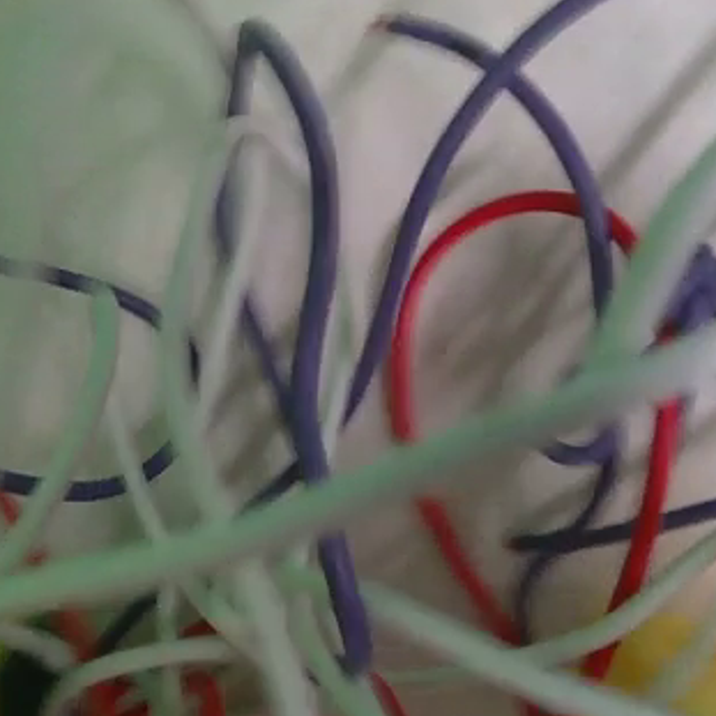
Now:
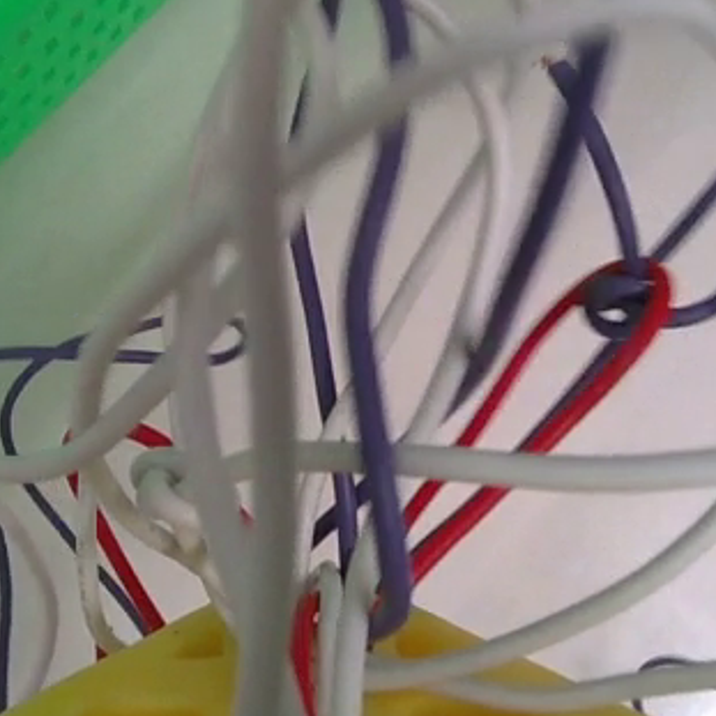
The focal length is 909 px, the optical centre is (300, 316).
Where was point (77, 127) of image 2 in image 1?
out of view
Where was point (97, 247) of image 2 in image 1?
out of view
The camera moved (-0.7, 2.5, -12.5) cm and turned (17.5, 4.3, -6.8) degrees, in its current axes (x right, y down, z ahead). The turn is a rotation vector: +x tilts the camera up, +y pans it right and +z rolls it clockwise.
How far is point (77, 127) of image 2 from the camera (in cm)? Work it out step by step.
In image 1: out of view, so can't triangulate
Estimated depth ≈ 22.4 cm
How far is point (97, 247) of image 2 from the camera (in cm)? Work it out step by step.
In image 1: out of view, so can't triangulate
Estimated depth ≈ 21.9 cm
